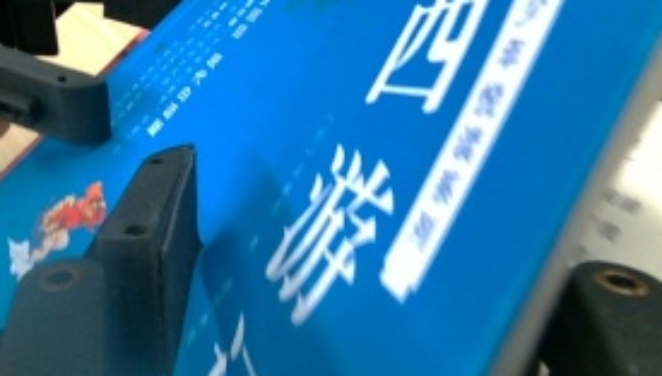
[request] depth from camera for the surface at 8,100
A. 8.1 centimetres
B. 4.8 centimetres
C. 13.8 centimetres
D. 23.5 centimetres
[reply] C
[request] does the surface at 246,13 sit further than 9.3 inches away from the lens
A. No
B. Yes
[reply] A
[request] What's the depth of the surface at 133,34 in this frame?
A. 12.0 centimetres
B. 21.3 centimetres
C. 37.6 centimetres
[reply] C
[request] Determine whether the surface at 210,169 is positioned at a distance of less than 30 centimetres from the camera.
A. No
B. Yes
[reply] B
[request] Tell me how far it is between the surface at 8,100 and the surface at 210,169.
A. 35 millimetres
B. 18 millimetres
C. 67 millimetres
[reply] C
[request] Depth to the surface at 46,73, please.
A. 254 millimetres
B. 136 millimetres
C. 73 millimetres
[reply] B
